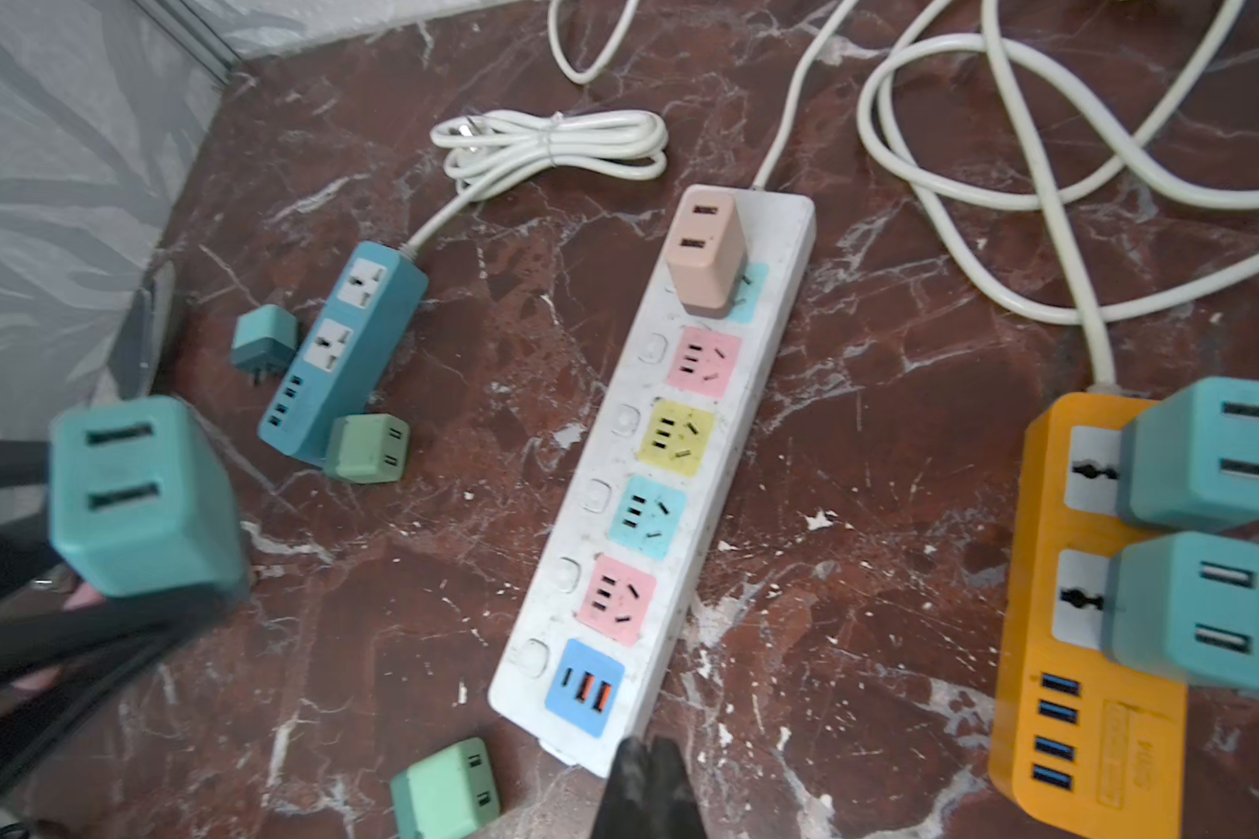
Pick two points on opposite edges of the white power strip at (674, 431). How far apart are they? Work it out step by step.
True size ≈ 30.1 cm
Opposite edges: (550, 751), (767, 193)
Size in pixels = √((767 − 550)² + (751 − 193)²) = 599 px
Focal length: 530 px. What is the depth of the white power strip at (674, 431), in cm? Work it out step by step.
Distance from the camera = focal length × true size ÷ size in pixels = 530 × 30.1 ÷ 599 = 26.6 cm
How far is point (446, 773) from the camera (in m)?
0.275
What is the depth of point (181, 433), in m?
0.134
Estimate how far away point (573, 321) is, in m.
0.358
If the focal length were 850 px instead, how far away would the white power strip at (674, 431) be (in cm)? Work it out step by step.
Distance from the camera = focal length × true size ÷ size in pixels = 850 × 30.1 ÷ 599 = 42.7 cm
